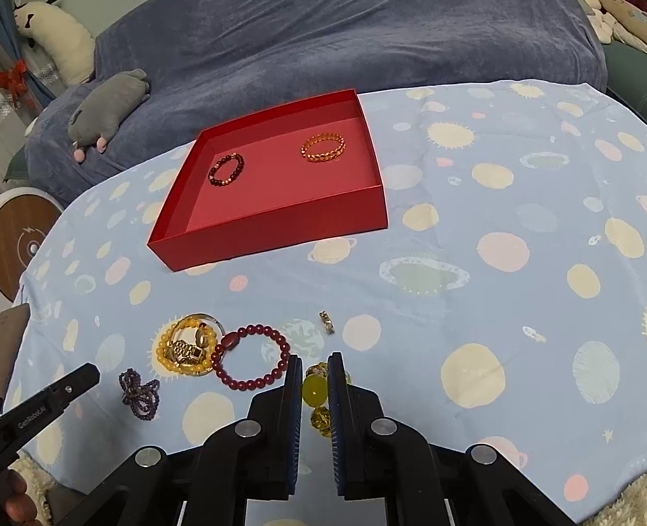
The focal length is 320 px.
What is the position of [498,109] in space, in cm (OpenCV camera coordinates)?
(25.4, -22.8, 38.6)

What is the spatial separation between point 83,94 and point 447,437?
1.759m

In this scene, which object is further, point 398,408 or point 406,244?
point 406,244

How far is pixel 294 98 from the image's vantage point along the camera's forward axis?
33.47 inches

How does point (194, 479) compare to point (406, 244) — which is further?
point (406, 244)

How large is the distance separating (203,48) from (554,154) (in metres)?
1.343

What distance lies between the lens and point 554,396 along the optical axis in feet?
0.542

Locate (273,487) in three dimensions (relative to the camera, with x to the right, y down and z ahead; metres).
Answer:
(-0.011, 0.049, 0.058)

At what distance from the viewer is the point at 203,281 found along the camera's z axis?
31.3 cm

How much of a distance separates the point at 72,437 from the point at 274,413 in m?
0.326

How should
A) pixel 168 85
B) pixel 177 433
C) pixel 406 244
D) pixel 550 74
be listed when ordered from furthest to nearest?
pixel 168 85 → pixel 550 74 → pixel 406 244 → pixel 177 433

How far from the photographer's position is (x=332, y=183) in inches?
13.92

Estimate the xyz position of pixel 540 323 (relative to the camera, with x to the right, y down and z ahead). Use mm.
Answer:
(163, 42, 200)

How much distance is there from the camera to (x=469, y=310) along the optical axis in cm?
22.4

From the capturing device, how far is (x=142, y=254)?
374 millimetres

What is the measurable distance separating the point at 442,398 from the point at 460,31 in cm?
108.0

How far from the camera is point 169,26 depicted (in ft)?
3.482

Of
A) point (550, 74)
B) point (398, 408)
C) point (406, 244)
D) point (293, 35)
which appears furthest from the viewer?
point (293, 35)

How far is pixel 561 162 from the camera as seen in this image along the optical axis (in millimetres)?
294

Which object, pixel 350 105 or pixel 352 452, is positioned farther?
pixel 350 105

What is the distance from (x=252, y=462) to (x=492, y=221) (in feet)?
0.920

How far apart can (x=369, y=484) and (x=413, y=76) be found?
38.22 inches

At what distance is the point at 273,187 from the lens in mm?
379
